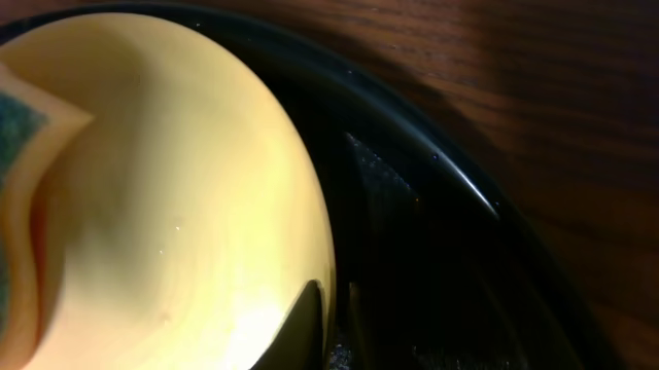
Operator: With 12 o'clock as straight ahead, which is closer to the direction of the yellow plate at (186, 235) for a viewer in front of the camera looking back at it: 9 o'clock or 3 o'clock?
Robot: 3 o'clock
Operator: Should someone behind the camera, looking the same way, grab the yellow plate at (186, 235) with their left or right hand if they want to reach across their body?
Robot: right
Operator: If the sponge at (42, 121) switched sides relative to the gripper, would it end up on the camera's right?
Robot: yes
